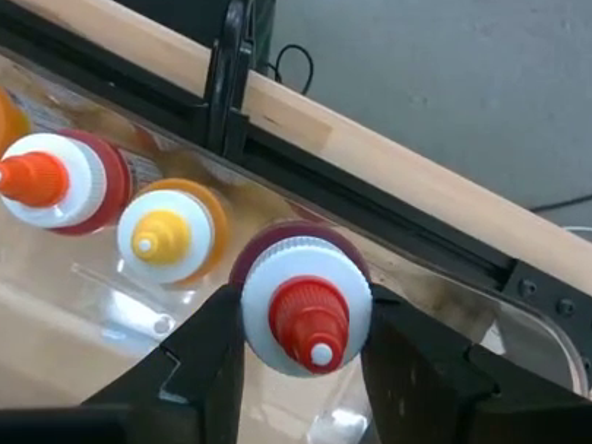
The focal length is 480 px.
point 171,254/point 411,387 closer to camera: point 411,387
point 446,81/point 108,311 closer to camera: point 108,311
point 326,154/point 3,415 closer to camera: point 3,415
point 2,46 z distance from camera (cm): 21.1
point 326,154–point 411,387 distance (cm): 16.5
d(point 3,415, point 108,311) (cm): 21.0
